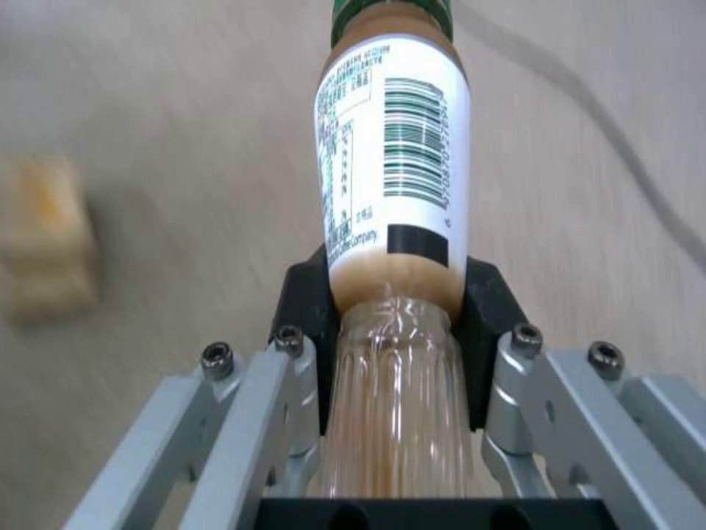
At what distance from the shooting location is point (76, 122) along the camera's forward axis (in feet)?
1.997

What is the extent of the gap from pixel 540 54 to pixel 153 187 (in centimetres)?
79.4

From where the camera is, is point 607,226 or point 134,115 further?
point 134,115

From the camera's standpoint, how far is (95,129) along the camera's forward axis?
0.601 metres

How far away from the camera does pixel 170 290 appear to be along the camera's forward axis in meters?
0.441

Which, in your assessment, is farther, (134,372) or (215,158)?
(215,158)

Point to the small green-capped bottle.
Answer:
(393, 169)

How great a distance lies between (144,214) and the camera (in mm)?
505

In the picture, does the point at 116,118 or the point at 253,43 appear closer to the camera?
the point at 116,118

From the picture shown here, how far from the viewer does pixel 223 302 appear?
434mm

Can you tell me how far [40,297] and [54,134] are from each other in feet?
0.999

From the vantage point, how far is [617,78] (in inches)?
29.06

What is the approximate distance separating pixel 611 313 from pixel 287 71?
62.4cm

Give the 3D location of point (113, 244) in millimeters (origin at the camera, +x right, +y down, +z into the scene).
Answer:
(-321, -23, 475)

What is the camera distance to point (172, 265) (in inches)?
18.13

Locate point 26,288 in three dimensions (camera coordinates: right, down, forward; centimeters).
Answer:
(-36.0, 1.7, 39.2)

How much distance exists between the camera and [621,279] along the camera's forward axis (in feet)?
1.533

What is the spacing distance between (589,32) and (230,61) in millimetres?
827
